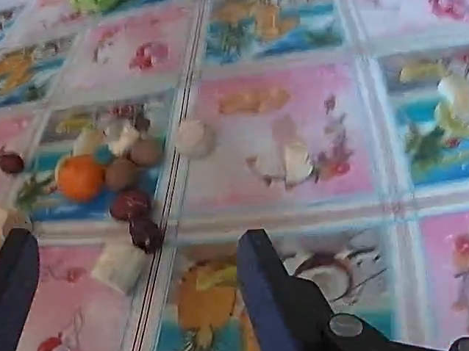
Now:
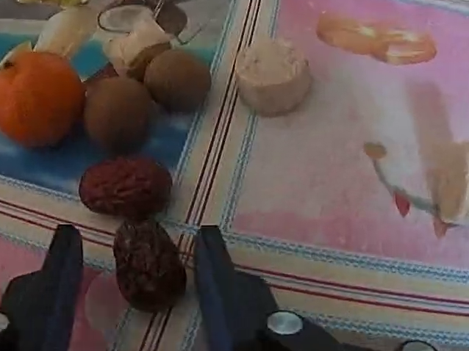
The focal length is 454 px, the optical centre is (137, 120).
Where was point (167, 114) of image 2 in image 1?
[146, 170]
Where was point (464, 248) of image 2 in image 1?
[303, 192]
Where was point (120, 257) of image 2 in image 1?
[132, 232]
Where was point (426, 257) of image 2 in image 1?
[281, 200]
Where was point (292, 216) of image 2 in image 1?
[211, 199]
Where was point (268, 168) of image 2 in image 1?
[197, 182]
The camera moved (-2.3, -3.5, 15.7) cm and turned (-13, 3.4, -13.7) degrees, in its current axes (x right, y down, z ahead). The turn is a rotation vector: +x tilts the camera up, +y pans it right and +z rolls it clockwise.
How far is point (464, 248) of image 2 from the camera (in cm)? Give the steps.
Same point in image 1: (303, 192)
Lens distortion: too large to triangulate
Depth ≈ 10.9 cm
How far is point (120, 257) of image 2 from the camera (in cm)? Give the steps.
Same point in image 1: (132, 232)
Lens distortion: too large to triangulate
Depth ≈ 11.9 cm
